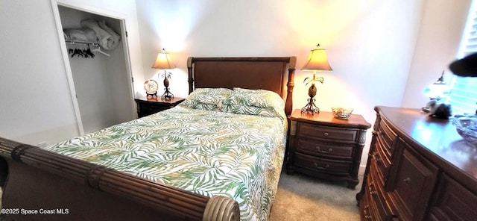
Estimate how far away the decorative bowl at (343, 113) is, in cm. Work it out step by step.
Opposite edges: (331, 109), (353, 111)
Physical size: about 22.9 cm
Size in the image = sqrt((353 - 331)^2 + (111 - 109)^2) = 22 px
Focal length: about 190 px
Distance from the camera = focal length * physical size / size in the image = 190 * 22.9 / 22 = 197.8 cm
